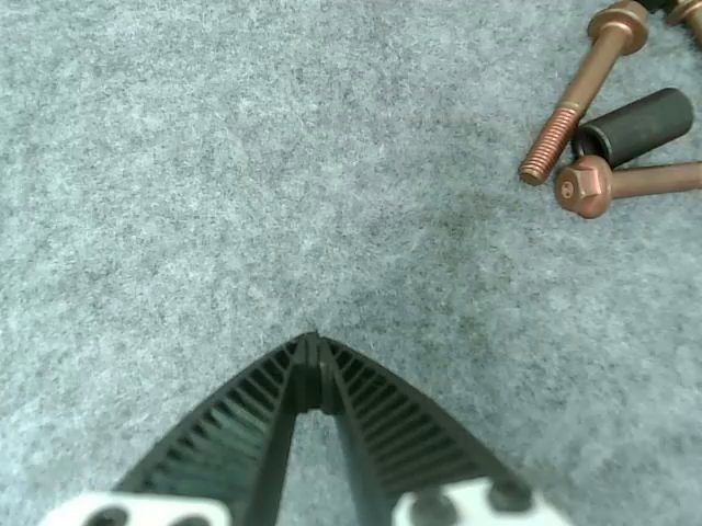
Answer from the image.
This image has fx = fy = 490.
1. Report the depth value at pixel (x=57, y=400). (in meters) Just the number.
0.149
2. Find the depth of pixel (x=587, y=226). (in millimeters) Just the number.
169
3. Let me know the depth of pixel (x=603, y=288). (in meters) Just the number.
0.163
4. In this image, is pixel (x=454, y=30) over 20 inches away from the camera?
No
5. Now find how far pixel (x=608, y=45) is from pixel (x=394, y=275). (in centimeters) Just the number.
11.5
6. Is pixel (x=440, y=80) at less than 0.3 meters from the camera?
Yes
